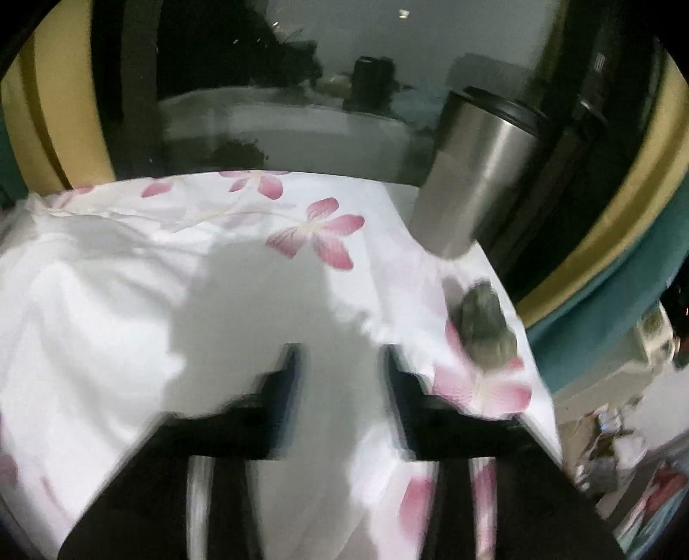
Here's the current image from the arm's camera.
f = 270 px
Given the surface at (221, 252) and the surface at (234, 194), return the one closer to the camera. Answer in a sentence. The surface at (221, 252) is closest.
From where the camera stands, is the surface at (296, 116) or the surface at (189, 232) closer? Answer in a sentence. The surface at (189, 232) is the nearer one.
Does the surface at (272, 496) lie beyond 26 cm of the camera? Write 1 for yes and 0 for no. 0
